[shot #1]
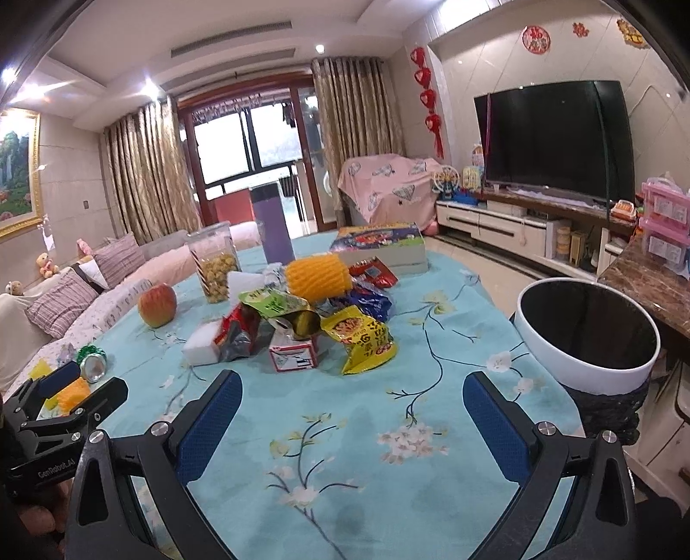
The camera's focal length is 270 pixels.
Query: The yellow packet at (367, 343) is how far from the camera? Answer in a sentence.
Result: The yellow packet at (367, 343) lies at roughly 22.6 centimeters from the camera.
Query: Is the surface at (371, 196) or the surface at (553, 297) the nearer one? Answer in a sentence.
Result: From the camera's viewpoint, the closer of the surface at (371, 196) and the surface at (553, 297) is the surface at (553, 297).
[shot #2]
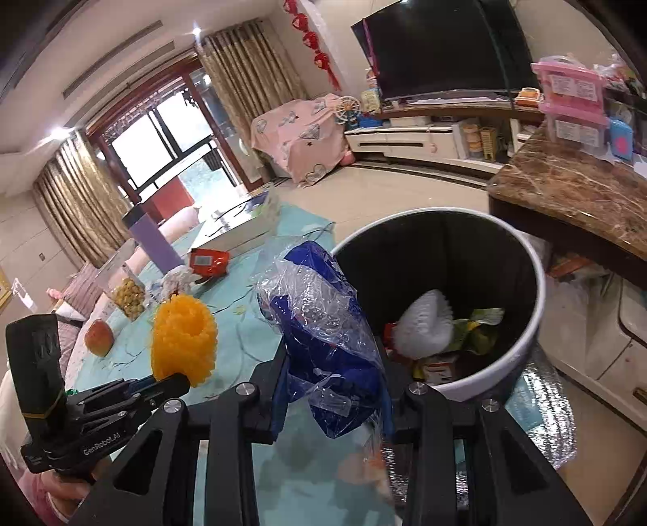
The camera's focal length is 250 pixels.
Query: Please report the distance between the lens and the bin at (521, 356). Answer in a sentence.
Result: Looking through the camera, the bin at (521, 356) is about 9.7 centimeters away.
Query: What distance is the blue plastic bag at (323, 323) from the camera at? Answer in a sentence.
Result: From the viewpoint of this photo, the blue plastic bag at (323, 323) is 9.8 centimeters away.
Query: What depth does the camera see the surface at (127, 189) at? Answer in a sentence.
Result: The surface at (127, 189) lies at roughly 181.0 centimeters from the camera.
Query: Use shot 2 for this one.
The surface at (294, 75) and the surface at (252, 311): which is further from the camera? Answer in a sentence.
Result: Measured from the camera, the farther of the surface at (294, 75) and the surface at (252, 311) is the surface at (294, 75).
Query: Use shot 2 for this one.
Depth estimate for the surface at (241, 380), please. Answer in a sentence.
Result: The camera sees the surface at (241, 380) at a depth of 19.1 centimeters.
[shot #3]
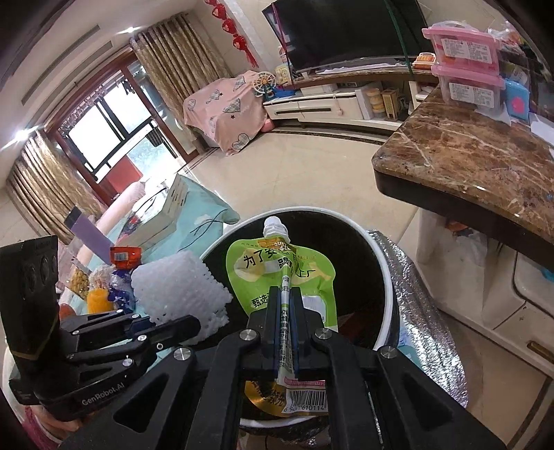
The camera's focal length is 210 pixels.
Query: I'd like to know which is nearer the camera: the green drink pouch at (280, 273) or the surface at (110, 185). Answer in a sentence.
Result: The green drink pouch at (280, 273) and the surface at (110, 185) differ in depth, and the closer of them is the green drink pouch at (280, 273).
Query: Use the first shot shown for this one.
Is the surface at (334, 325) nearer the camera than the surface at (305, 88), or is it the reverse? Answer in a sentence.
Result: Between the surface at (334, 325) and the surface at (305, 88), the lens is nearest to the surface at (334, 325).
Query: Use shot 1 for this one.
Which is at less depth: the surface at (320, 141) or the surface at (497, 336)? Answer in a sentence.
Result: Of the surface at (320, 141) and the surface at (497, 336), nearest the camera position is the surface at (497, 336).
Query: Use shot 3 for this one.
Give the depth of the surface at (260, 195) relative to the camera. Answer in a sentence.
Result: The surface at (260, 195) appears at a camera distance of 117.3 centimeters.
